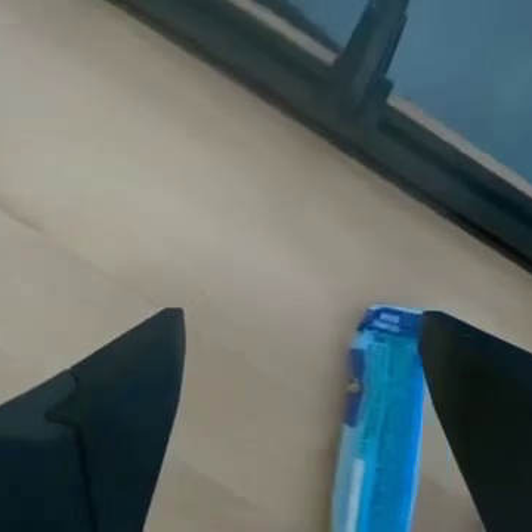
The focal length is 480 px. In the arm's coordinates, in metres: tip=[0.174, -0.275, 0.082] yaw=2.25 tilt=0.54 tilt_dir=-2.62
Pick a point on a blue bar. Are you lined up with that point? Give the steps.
Blue bar: at (384, 399)
Where the gripper would land: (261, 346)
Gap right in the picture ~ 0.045 m
Gap up in the picture ~ -0.019 m
Picture right, in the arm's axes = (cos(yaw), sin(yaw)) = (cos(2.25), sin(2.25)) = (-0.628, 0.778)
Picture up, in the arm's axes = (-sin(yaw), cos(yaw)) = (-0.778, -0.628)
Move = gap right * picture right + gap up * picture up = 0.045 * (-0.628, 0.778) + (-0.019) * (-0.778, -0.628) = (-0.013, 0.047) m
New position = tip + move = (0.174, -0.275) + (-0.013, 0.047) = (0.161, -0.228) m
Distance to move = sqrt((-0.013)**2 + 0.047**2) = 0.049 m
Lined up (within 0.02 m)? 0.049 >= 0.02, so no
